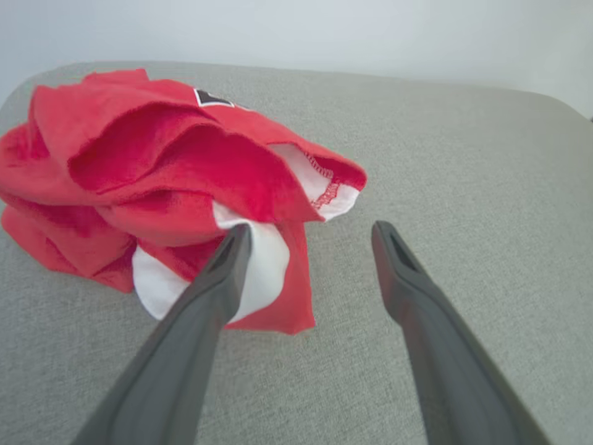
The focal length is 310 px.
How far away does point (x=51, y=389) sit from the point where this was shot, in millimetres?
155 mm
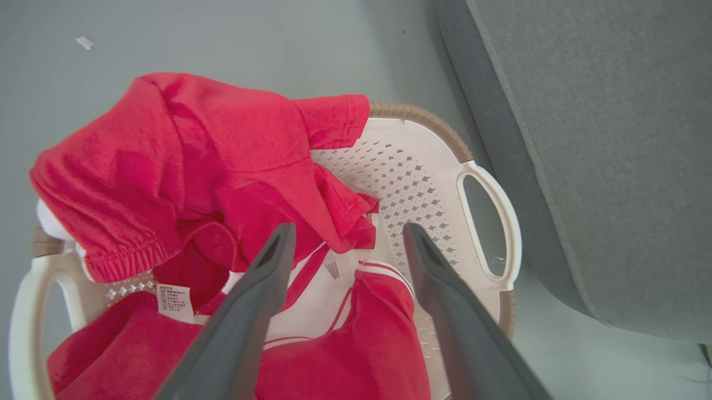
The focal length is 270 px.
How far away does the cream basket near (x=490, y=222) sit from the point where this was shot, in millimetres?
429 mm
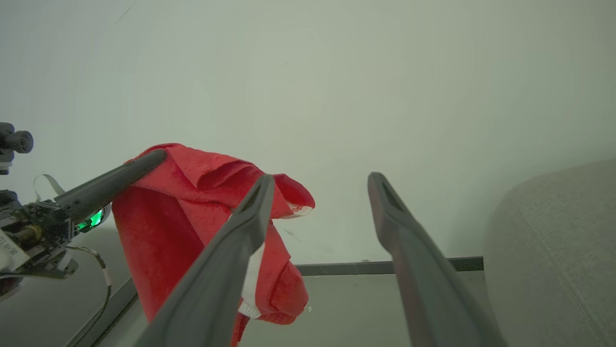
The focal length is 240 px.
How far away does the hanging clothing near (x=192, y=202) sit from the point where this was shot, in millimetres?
194 mm
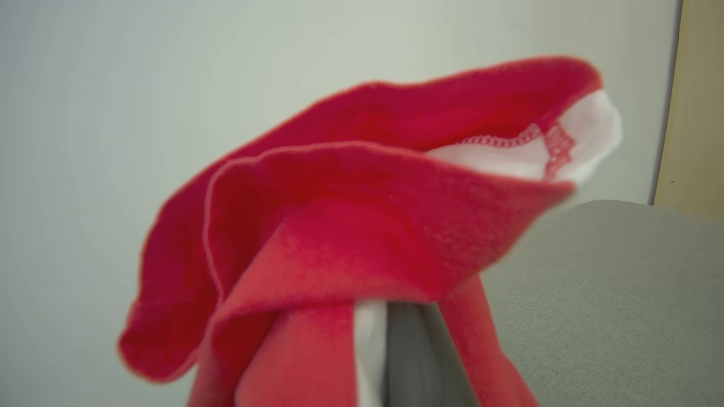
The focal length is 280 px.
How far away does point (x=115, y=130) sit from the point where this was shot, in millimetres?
370 mm
